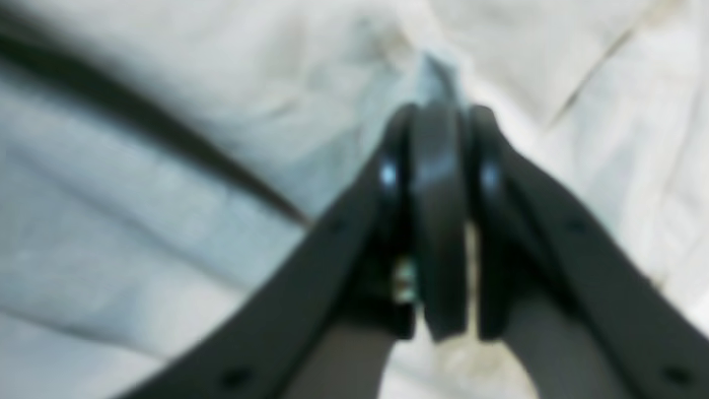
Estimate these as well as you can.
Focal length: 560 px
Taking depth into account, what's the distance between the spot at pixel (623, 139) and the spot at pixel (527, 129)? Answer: Somewhere around 2.5 centimetres.
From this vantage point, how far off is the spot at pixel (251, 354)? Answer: The spot at pixel (251, 354) sits about 6.5 centimetres away.
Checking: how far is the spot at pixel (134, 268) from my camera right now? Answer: Roughly 14.6 centimetres.
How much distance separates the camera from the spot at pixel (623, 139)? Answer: Roughly 13.2 centimetres from the viewpoint.
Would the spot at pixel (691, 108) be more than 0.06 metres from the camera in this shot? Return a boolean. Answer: True
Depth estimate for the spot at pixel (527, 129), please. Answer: 13.5 centimetres or so.
